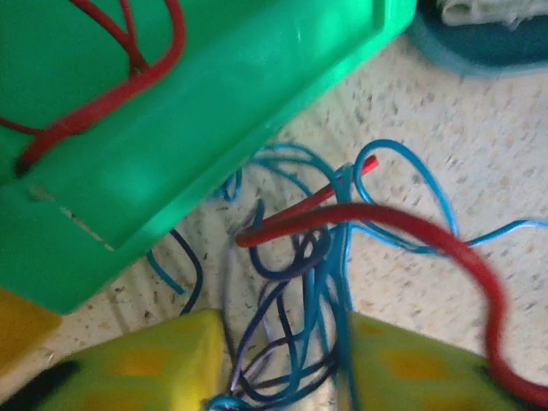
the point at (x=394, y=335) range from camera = 7.5 cm.
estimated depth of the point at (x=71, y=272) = 6.2 cm.
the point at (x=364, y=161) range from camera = 12.3 cm.
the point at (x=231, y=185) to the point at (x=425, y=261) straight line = 7.5 cm.
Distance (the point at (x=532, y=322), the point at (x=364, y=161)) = 9.2 cm.
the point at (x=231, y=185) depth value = 11.2 cm.
